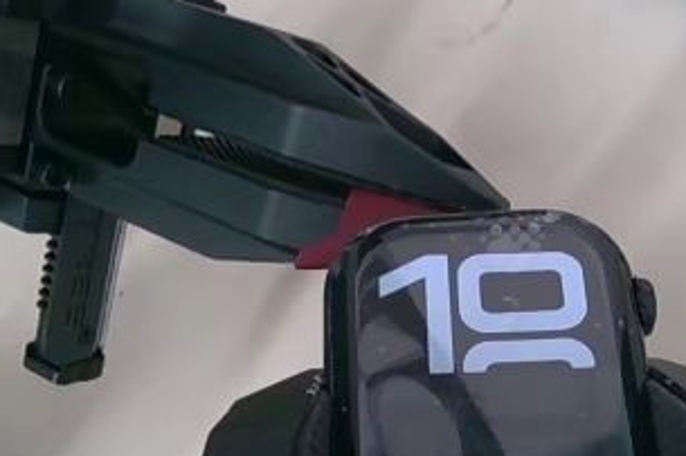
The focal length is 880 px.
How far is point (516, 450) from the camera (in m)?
0.091
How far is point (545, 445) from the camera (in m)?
0.091
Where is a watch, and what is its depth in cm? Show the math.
Position in the image: (489, 387)
Edges: (331, 396), (644, 382)
Apparent span = √((644 − 331)² + (396 − 382)²) = 313 px
True span ≈ 3.3 cm
Depth = focal length × true span / apparent span = 880 × 3.3 / 313 = 9.3 cm
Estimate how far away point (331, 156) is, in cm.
11.8
